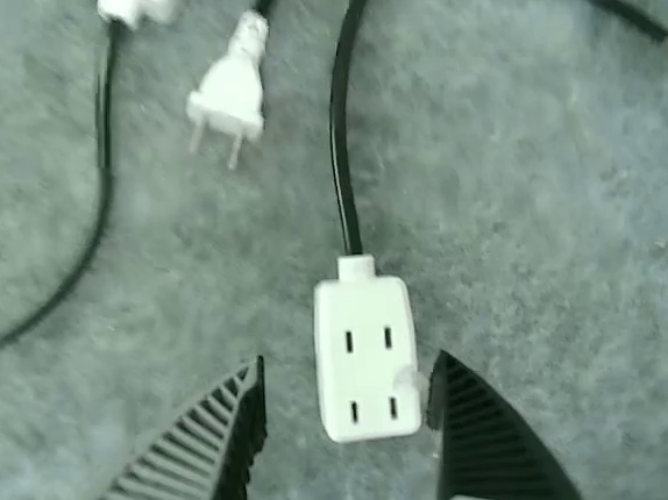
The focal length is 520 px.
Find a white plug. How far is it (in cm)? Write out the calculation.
Location: (366, 345)
Endpoints: (357, 256), (373, 438)
Apparent span = sqrt((373 - 357)**2 + (438 - 256)**2) = 183 px
True span ~ 5.6 cm
Distance = focal length * true span / apparent span = 520 * 5.6 / 183 = 15.9 cm
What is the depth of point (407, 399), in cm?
15.9
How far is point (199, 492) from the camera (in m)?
0.08
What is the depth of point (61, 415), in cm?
16.6
